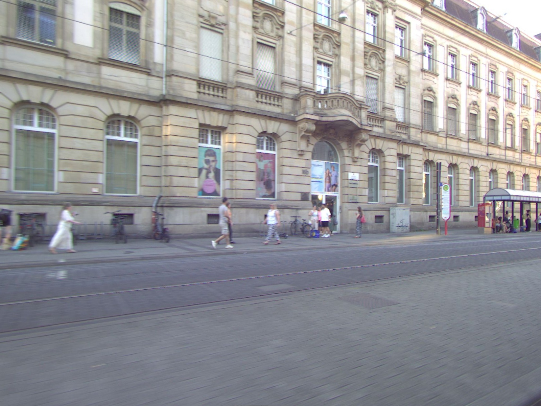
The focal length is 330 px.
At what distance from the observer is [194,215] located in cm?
1582

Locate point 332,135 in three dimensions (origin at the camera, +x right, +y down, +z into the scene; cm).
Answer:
(379, -399, 2064)

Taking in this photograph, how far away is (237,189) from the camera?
17094 mm

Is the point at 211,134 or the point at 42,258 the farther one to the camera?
the point at 211,134

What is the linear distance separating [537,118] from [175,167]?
42.1 metres

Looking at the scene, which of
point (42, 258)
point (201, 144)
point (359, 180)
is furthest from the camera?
point (359, 180)

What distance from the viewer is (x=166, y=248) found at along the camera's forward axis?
427 inches

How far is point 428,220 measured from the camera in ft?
88.1

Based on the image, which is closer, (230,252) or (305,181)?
(230,252)

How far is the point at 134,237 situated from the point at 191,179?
3636 mm

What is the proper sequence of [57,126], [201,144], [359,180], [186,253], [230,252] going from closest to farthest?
[186,253] < [230,252] < [57,126] < [201,144] < [359,180]

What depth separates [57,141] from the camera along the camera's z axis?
13626mm

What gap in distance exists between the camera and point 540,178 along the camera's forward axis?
38681mm

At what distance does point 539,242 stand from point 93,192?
20.0 metres

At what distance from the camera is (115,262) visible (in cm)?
854

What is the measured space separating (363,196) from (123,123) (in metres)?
14.9

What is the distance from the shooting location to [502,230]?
22.5 m

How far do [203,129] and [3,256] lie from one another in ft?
34.5

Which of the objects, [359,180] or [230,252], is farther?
[359,180]

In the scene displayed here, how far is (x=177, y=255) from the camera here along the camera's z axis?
9710 millimetres

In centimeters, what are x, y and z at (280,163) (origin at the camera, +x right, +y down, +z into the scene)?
(54, -213, 1864)

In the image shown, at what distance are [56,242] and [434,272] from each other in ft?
33.9

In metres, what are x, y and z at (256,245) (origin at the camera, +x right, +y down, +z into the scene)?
(-0.52, 1.45, 11.70)
